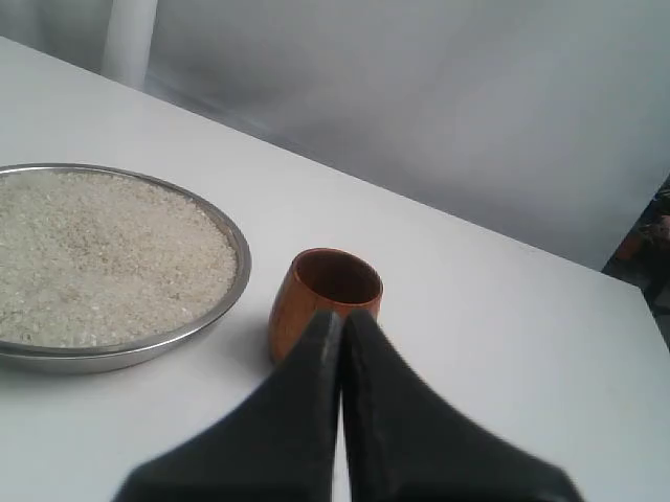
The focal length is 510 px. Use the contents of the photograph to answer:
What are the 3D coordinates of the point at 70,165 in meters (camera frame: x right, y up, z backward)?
(-0.230, 0.058, -0.454)

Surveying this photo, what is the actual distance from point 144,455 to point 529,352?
35.2 cm

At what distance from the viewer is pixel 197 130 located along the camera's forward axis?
0.70 m

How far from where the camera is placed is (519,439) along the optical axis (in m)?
0.39

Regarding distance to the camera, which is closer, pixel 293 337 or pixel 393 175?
pixel 293 337

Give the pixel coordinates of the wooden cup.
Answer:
(325, 303)

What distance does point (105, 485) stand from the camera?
27.0 centimetres

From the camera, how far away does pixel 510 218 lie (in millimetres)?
804

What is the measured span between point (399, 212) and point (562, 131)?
270 millimetres

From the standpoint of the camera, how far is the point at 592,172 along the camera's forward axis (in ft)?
2.44

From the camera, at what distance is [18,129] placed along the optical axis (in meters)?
0.56

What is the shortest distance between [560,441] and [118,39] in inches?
30.78

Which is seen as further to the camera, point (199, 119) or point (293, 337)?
point (199, 119)

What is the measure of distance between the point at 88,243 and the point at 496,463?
38.3 centimetres

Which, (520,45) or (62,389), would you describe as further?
(520,45)

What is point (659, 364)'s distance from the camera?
0.55 meters

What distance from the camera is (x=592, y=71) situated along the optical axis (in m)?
0.69

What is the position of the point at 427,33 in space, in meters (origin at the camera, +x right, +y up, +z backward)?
(0.131, 0.277, -0.726)
